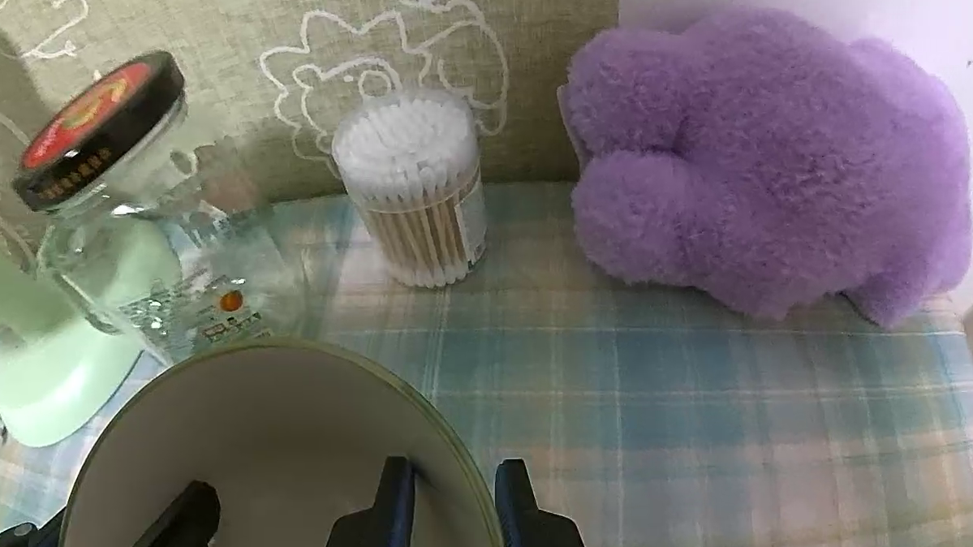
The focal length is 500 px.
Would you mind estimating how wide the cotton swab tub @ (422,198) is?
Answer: Maybe 2.1 inches.
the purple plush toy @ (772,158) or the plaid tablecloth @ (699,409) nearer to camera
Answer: The purple plush toy is closer.
